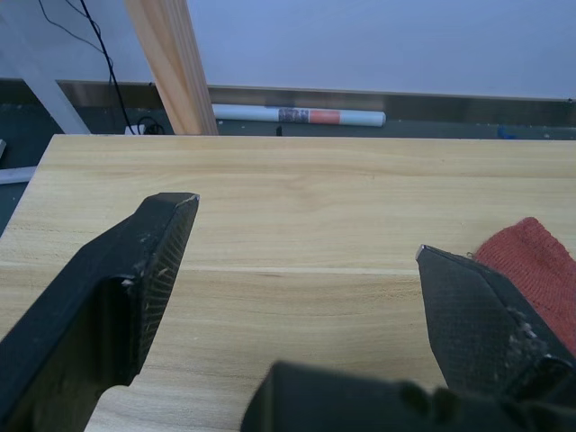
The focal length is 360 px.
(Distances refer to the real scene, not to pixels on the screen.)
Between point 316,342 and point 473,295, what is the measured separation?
0.366 feet

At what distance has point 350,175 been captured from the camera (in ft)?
0.746

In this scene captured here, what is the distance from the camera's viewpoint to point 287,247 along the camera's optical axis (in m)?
0.207

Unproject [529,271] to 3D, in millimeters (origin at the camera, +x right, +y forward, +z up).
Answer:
(116, 168, -27)

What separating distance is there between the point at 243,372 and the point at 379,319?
0.071 metres

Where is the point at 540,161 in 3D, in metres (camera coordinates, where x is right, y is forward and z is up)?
(0.148, 0.206, 0.031)

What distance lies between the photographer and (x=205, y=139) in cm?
26.5

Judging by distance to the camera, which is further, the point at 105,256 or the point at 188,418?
the point at 188,418

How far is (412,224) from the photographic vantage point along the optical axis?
20.0 cm

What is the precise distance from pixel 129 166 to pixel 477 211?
0.753 ft

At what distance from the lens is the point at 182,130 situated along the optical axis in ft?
0.814

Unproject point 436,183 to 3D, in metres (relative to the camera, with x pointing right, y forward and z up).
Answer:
(0.089, 0.213, 0.019)

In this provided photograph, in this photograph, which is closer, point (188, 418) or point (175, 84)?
point (188, 418)

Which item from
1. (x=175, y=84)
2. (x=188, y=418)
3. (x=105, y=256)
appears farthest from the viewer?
(x=175, y=84)

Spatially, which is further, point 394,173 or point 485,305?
point 394,173

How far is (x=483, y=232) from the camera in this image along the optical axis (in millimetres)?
189

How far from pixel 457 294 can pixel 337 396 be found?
4.7 centimetres

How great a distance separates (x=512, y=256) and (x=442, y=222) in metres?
0.038

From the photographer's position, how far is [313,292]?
7.44 inches

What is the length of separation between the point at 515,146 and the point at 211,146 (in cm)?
20.1

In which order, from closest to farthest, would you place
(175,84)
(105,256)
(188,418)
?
(105,256), (188,418), (175,84)

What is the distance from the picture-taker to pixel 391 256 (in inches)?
7.57

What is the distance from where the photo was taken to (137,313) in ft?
0.208
